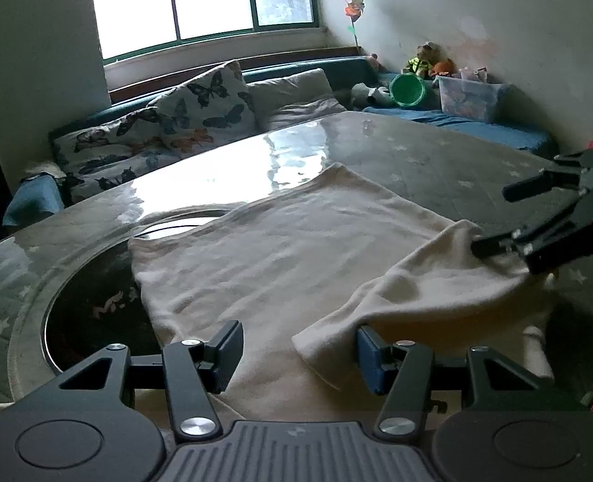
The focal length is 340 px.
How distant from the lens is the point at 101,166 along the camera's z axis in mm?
1490

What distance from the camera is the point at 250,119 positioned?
6.264 feet

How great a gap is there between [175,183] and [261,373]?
1.297 ft

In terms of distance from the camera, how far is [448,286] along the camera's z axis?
0.730 feet

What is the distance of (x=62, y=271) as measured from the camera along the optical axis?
34.1 centimetres

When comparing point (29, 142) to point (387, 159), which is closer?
point (387, 159)

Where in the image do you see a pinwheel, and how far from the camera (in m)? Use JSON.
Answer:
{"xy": [355, 11], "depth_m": 2.176}

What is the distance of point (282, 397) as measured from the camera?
0.179 meters

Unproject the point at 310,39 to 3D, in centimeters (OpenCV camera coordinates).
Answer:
(12.5, -187.0, 278.6)

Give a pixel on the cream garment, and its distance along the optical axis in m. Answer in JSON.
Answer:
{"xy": [278, 244], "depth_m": 0.328}

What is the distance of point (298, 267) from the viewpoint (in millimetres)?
294

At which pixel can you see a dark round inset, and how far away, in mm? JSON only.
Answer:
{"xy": [89, 313], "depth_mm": 278}

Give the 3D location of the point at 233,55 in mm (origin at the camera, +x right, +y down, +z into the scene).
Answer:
(-516, -1526, 2494)

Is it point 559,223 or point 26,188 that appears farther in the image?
point 26,188

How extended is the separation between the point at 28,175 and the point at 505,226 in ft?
6.040

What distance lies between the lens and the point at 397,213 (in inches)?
13.73

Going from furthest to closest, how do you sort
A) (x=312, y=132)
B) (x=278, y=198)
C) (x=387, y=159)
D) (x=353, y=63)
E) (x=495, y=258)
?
(x=353, y=63) > (x=312, y=132) > (x=387, y=159) > (x=278, y=198) > (x=495, y=258)

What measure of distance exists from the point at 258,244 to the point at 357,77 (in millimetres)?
2422

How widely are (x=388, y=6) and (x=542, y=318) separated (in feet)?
9.119

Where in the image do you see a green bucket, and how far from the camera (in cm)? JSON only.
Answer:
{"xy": [408, 90], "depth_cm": 207.6}

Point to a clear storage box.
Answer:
(471, 99)

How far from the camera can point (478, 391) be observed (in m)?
0.067
